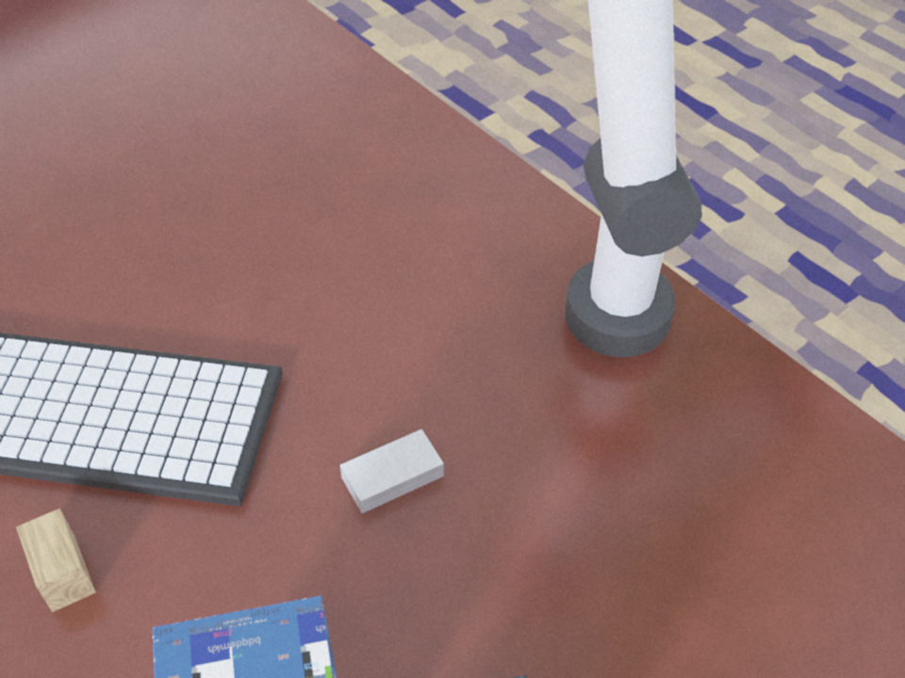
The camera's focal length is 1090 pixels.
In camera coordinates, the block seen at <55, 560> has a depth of seven hundred sixty-one millimetres.
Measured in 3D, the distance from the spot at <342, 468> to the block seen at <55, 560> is two hundred fifteen millimetres.
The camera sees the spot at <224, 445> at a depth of eight hundred fifty-one millimetres.
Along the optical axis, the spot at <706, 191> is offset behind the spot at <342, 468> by one thousand five hundred thirty-five millimetres.
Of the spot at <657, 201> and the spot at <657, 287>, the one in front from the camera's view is the spot at <657, 201>.
